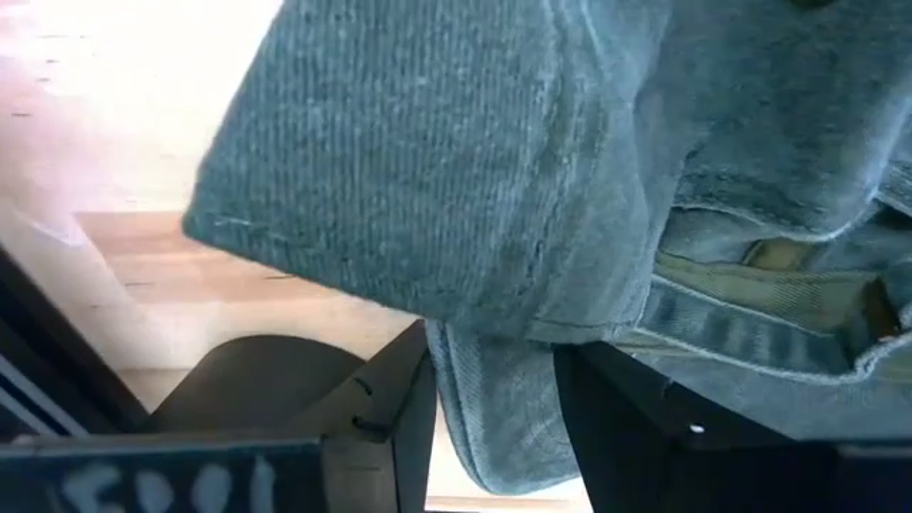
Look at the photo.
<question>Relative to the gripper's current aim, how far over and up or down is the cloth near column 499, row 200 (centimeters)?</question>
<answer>0.4cm to the left, 4.1cm up</answer>
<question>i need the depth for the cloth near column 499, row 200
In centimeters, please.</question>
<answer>Around 6.6cm</answer>
